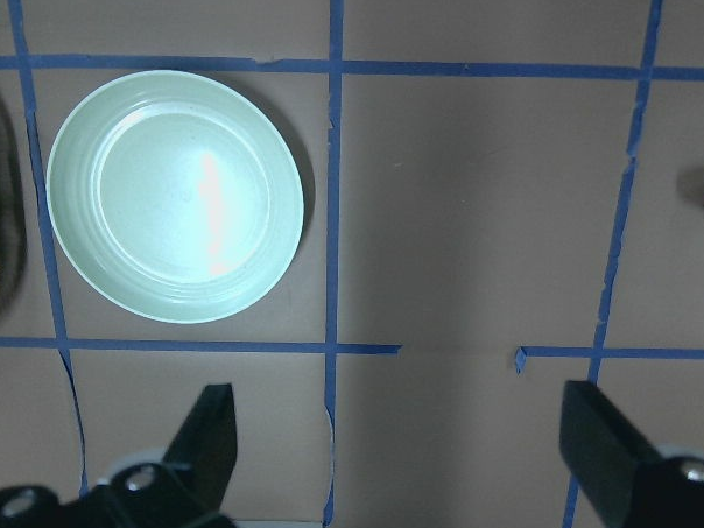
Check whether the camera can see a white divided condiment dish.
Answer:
No.
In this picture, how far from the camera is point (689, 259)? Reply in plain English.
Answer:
Maybe 0.461 m.
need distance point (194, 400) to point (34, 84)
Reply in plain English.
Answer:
approx 0.295 m
